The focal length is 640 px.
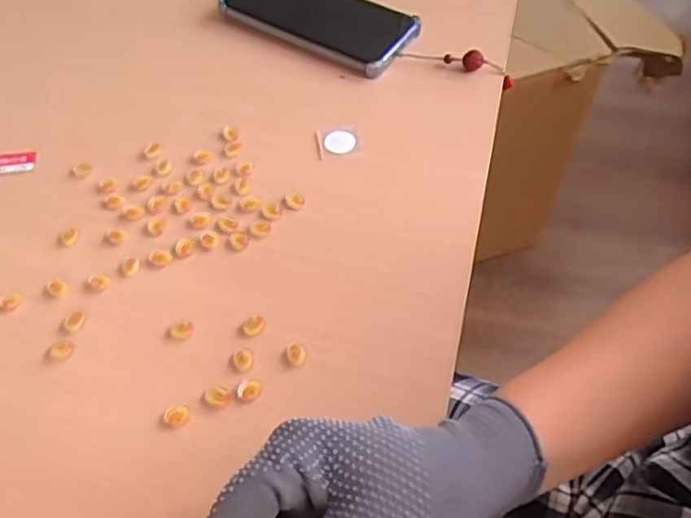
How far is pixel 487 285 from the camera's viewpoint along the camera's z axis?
1.24 metres

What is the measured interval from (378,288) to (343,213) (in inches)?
2.71

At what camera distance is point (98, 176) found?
1.550ft

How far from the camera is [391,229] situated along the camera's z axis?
1.431 ft

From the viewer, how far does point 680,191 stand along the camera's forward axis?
1.35 meters

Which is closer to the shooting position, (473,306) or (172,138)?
(172,138)

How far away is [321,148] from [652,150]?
1.12 metres

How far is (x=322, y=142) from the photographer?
48.1 cm

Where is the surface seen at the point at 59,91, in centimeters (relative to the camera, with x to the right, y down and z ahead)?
(-23.4, -13.7, 52.6)

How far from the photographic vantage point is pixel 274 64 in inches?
21.26

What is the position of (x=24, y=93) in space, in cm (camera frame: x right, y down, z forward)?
(-26.2, -13.5, 52.3)

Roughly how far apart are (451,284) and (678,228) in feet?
3.67

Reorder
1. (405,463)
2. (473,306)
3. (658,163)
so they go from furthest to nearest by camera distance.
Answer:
1. (658,163)
2. (473,306)
3. (405,463)

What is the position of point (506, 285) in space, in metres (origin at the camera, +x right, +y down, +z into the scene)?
(0.312, 0.052, 1.252)

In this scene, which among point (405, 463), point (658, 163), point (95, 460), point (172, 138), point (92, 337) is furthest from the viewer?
point (658, 163)

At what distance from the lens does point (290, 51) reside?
1.791 ft

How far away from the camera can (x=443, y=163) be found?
0.47 metres

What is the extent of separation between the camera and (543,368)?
311 millimetres

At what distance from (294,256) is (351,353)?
0.08 meters

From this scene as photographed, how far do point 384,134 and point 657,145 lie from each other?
1.10 m

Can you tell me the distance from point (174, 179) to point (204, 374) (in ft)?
0.52

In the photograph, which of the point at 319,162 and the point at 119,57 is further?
the point at 119,57

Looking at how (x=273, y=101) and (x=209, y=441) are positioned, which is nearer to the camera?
(x=209, y=441)
